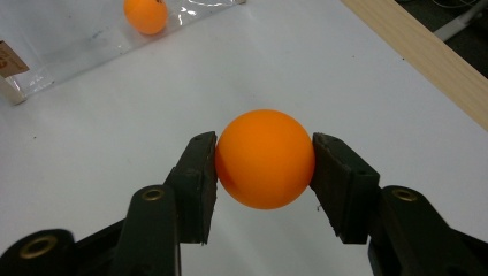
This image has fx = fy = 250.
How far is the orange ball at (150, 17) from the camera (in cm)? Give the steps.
Actual size ≈ 3.7 cm
Edges: (126, 17), (167, 17)
Size in the image = 167 - 126 = 41 px
Distance = focal length * actual size / size in the image = 250 * 3.7 / 41 = 22.6 cm
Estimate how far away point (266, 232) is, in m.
0.196
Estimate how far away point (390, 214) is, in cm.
6.1
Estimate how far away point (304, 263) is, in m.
0.190
